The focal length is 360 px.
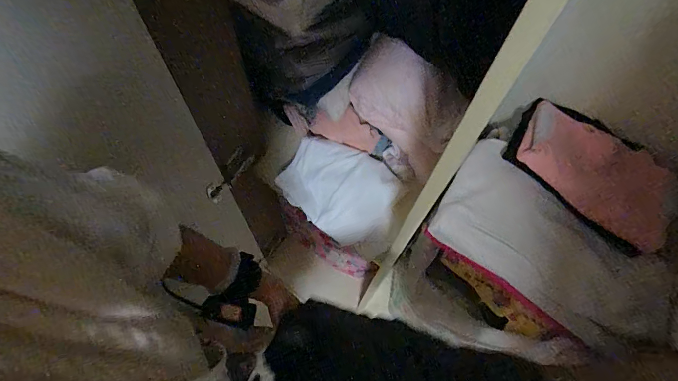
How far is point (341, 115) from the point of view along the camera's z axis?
712mm

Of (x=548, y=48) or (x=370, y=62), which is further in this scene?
(x=548, y=48)

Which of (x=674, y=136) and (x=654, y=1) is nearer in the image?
(x=654, y=1)

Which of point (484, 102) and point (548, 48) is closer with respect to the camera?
point (484, 102)

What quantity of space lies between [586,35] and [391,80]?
1.389 feet

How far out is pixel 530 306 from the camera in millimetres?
690

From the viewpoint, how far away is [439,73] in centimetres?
59.3

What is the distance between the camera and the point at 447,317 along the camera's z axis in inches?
30.77

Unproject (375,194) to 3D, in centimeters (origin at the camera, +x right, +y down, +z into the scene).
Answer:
(7.1, 0.8, 69.6)

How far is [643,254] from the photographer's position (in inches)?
26.48

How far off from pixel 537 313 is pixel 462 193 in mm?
269

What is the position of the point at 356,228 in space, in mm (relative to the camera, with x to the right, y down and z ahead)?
(33, 73, 696)

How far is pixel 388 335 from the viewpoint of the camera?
1.653 ft

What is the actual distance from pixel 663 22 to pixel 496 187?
40.7 cm

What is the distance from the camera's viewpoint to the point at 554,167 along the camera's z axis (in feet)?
2.192

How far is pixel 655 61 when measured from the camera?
26.75 inches

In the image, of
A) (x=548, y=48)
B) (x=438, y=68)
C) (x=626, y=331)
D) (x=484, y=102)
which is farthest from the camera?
(x=548, y=48)

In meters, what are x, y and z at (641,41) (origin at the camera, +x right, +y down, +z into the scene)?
(0.564, -0.278, 0.673)

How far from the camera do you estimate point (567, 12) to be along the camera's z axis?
0.682 m

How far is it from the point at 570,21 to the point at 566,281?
0.496m

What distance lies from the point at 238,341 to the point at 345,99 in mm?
452

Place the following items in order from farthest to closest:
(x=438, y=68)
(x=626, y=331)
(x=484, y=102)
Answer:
(x=626, y=331), (x=438, y=68), (x=484, y=102)

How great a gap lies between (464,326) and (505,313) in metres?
0.091
